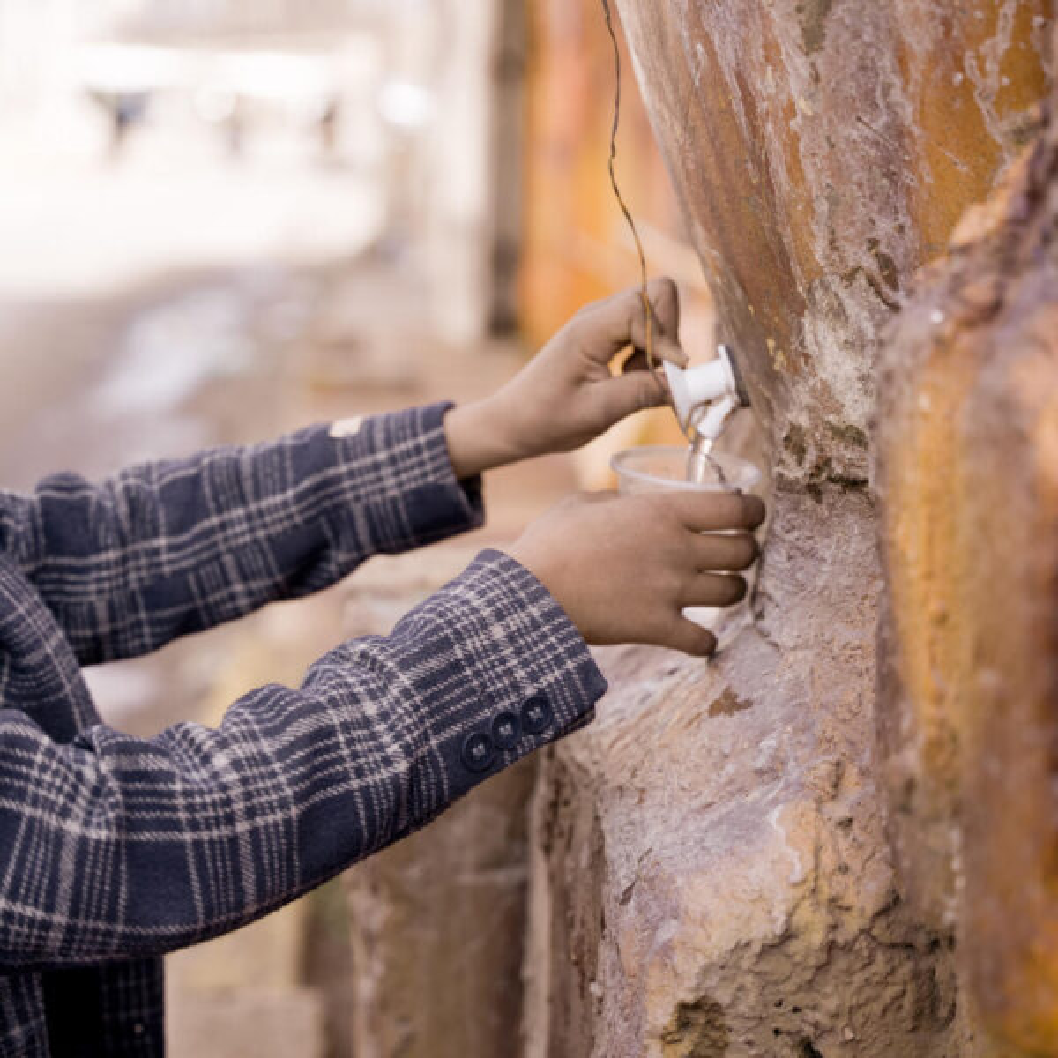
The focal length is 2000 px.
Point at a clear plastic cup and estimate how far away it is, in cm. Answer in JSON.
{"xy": [676, 480], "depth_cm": 98.8}
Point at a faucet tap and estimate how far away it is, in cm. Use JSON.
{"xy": [707, 394], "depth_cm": 98.8}
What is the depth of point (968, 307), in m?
0.745
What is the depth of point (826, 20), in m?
0.860
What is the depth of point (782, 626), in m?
1.004
